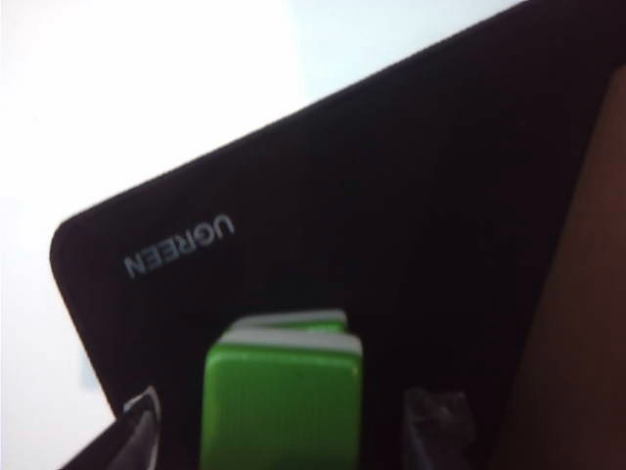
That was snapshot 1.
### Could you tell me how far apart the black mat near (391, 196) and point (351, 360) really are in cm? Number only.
5.8

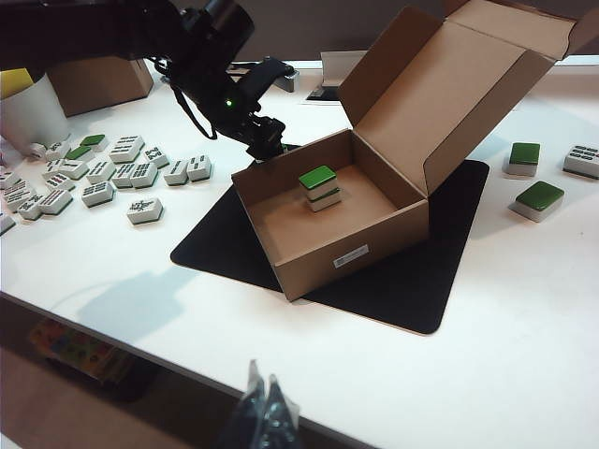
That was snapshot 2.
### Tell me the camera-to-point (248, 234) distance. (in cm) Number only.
58.5

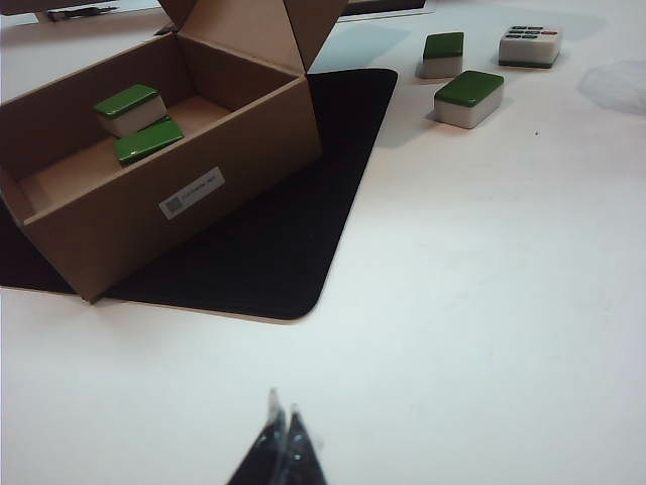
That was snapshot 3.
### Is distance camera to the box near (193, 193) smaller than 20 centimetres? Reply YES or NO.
NO

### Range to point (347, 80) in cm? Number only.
42.6

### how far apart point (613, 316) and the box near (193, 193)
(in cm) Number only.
22.9

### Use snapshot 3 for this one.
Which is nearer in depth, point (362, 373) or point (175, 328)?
point (362, 373)

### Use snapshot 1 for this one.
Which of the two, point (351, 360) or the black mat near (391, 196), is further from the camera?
black mat near (391, 196)

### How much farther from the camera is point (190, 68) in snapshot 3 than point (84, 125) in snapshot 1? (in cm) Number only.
29.8

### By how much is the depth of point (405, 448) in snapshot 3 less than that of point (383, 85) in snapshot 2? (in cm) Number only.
41.3

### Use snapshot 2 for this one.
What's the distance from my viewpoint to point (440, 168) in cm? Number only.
45.7

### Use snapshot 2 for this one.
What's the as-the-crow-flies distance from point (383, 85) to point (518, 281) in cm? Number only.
31.4

